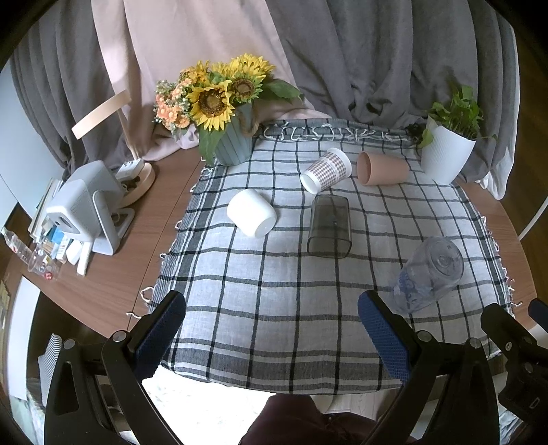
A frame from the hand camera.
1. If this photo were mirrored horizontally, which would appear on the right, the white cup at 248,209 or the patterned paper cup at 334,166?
the white cup
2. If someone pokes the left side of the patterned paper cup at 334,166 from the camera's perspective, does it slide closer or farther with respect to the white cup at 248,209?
farther
